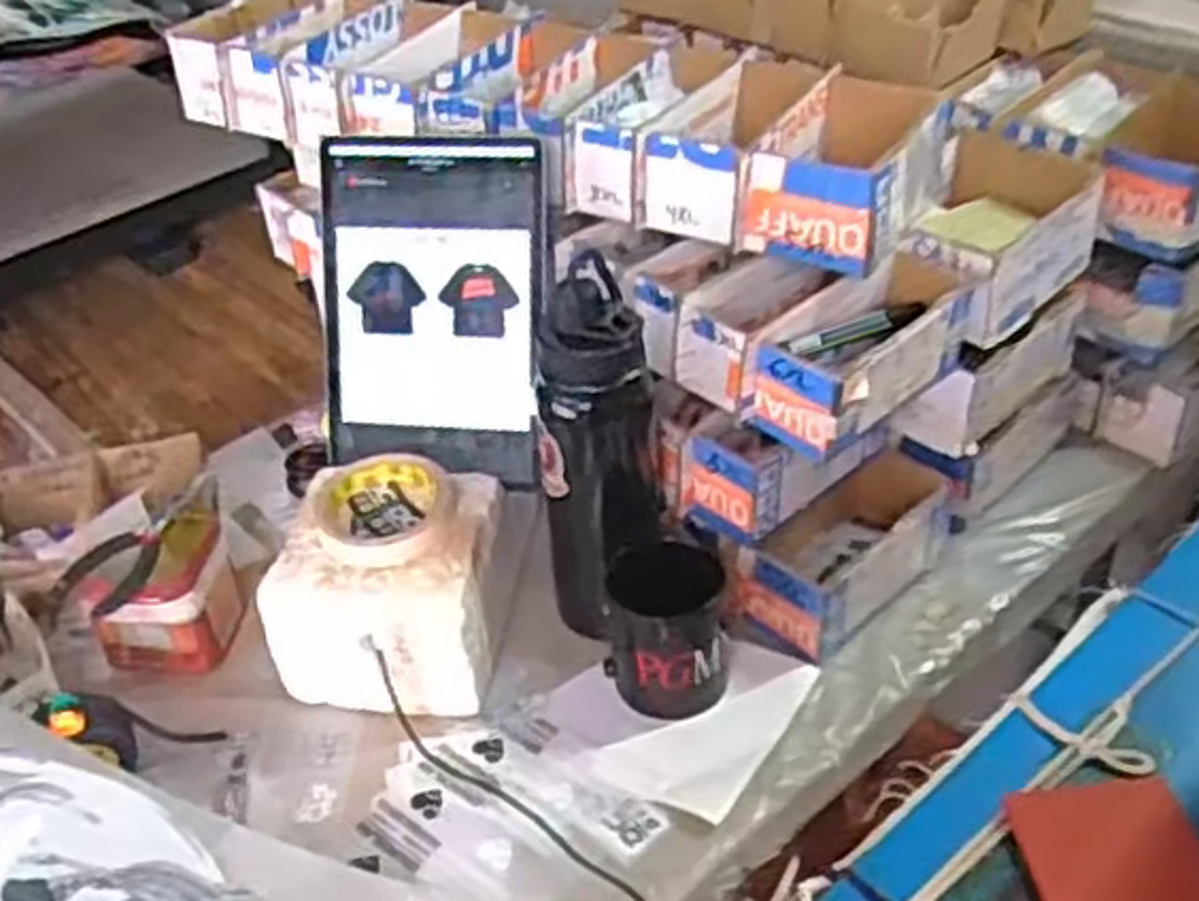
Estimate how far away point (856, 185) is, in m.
0.841
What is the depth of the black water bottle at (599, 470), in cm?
84.4
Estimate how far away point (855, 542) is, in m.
0.889
